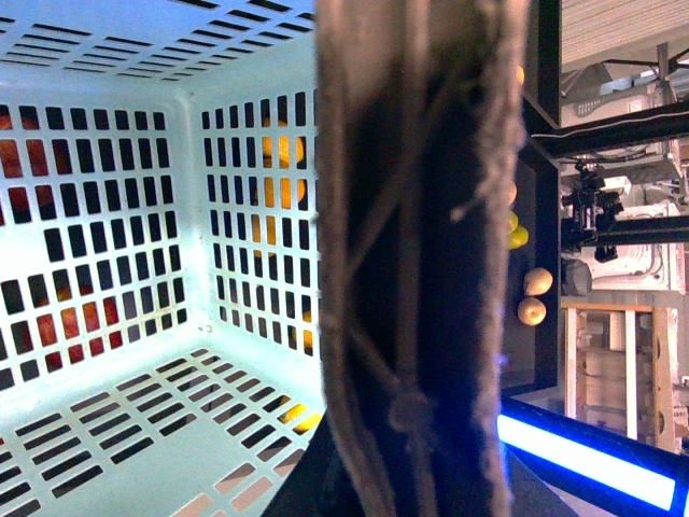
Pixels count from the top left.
- Estimate the camera's range to the point at x=222, y=65.
A) 24 cm
B) 36 cm
C) 16 cm
- A) 24 cm
- How far off is the point at x=56, y=86 from whoever took this picture?
A) 34 cm
B) 23 cm
- B) 23 cm
- Compute the depth of the point at x=250, y=141 in camera coordinates.
A) 25 cm
B) 54 cm
- A) 25 cm
